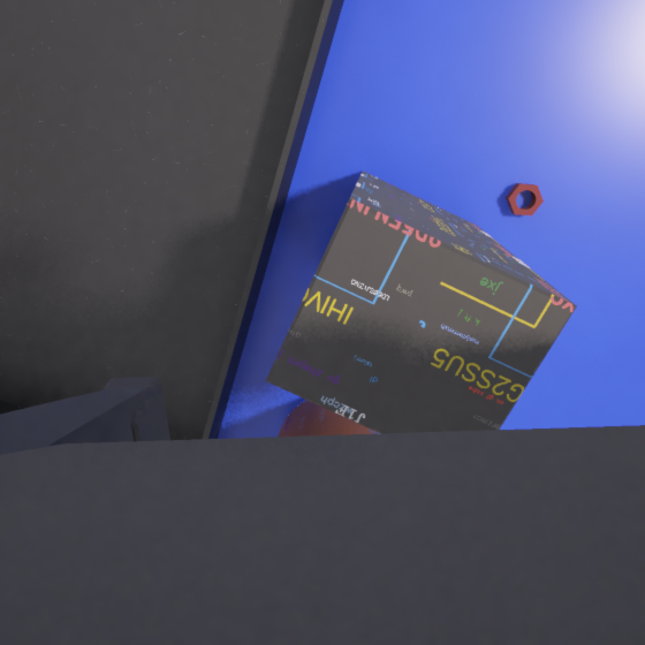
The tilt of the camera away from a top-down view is 18 deg.
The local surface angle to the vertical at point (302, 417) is 0 deg.
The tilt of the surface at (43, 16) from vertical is 90 deg.
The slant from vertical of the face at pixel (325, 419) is 0 deg.
